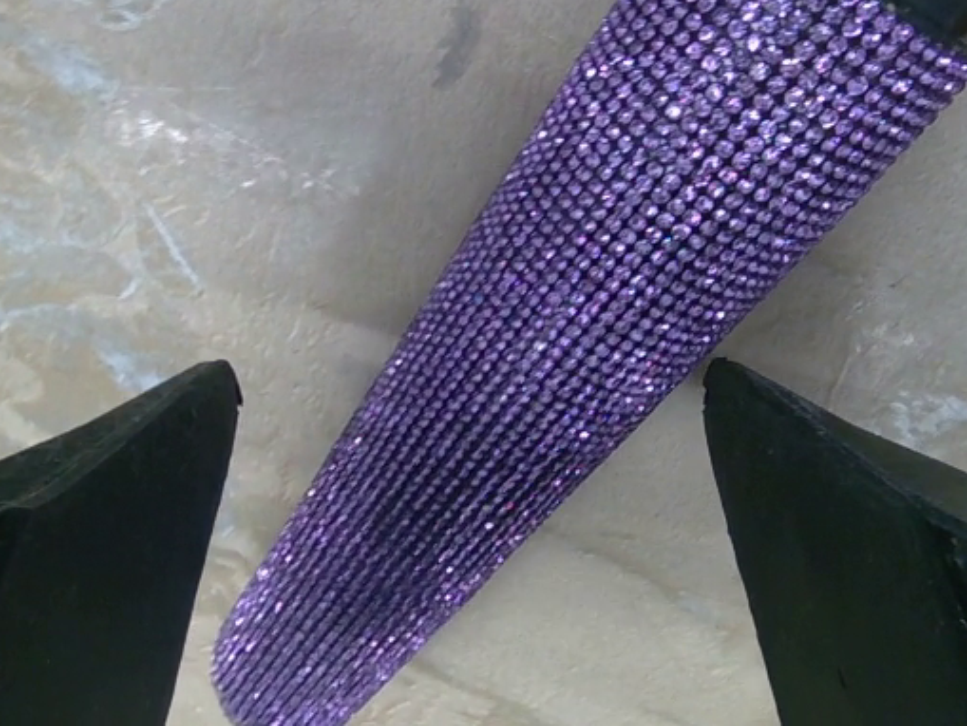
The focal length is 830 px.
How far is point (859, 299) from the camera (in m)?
0.14
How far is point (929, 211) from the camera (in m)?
0.13
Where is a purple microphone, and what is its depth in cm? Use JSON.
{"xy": [774, 61], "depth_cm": 8.9}
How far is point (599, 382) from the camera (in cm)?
11.4
